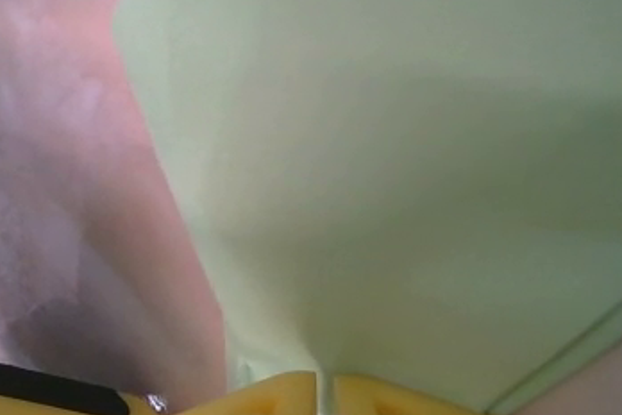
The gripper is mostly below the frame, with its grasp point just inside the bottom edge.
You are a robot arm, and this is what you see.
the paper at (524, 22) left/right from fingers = right 1.6 cm
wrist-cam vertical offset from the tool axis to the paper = up 5.5 cm
